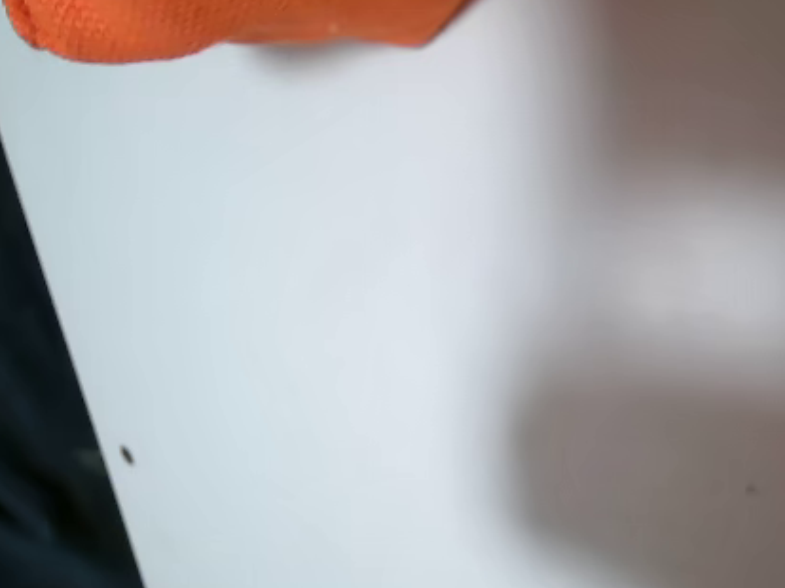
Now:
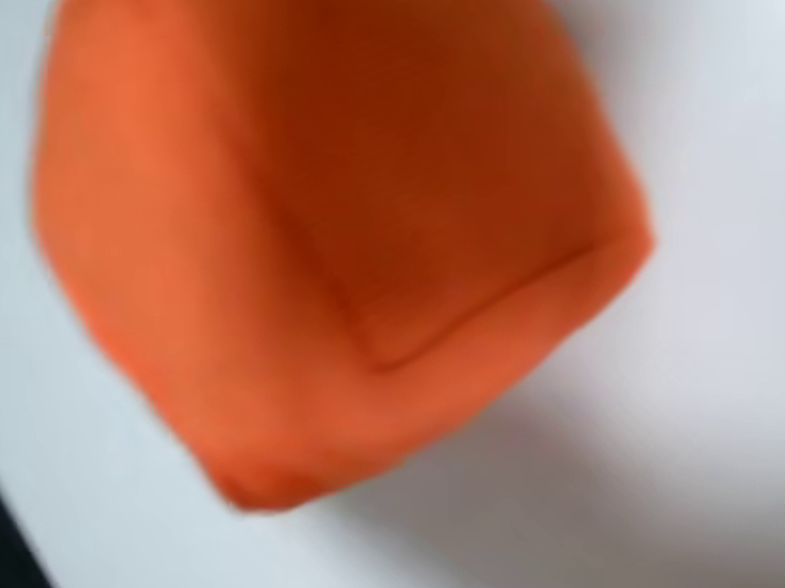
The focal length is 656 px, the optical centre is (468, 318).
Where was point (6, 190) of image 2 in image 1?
out of view
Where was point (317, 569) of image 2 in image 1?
[229, 330]
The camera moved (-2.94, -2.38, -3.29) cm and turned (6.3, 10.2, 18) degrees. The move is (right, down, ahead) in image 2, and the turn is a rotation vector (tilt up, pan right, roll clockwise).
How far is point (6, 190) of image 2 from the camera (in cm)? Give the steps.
Match in image 1: out of view, so can't triangulate
Depth by eye ≈ 13.3 cm
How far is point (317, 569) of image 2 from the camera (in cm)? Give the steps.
Match in image 1: (229, 330)
Lens distortion: small
Without the rotation = (229, 330) rotated by (-6.3, -10.2, -18) degrees = (112, 506)
Shift in x = 112 − 317 = -205 px
Pixels from centre = 112 − 468 = -356 px
Depth = (focal length × move right − pixels from centre × move ahead) ÷ shift = (656 × (-2.94) − (-356) × (-3.29)) ÷ (-205) = (-1928.64 − 1171.24) ÷ (-205) = -3099.88 ÷ (-205) = 15.1 cm
